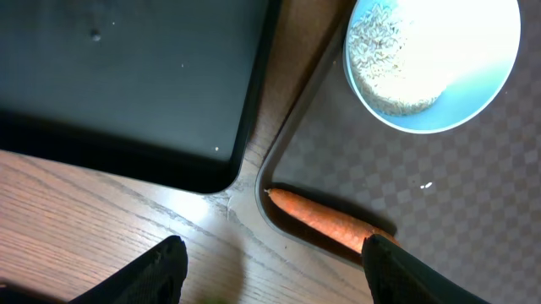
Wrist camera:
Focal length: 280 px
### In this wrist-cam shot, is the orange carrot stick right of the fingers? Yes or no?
Yes.

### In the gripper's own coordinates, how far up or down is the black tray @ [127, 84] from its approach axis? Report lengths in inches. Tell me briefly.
Move 1 in up.

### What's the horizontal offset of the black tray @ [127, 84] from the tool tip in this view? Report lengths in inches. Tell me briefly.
Close to 5 in to the left.

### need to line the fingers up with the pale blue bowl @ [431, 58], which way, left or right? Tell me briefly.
Going by the photo, right.

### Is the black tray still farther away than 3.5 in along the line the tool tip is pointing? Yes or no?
Yes.

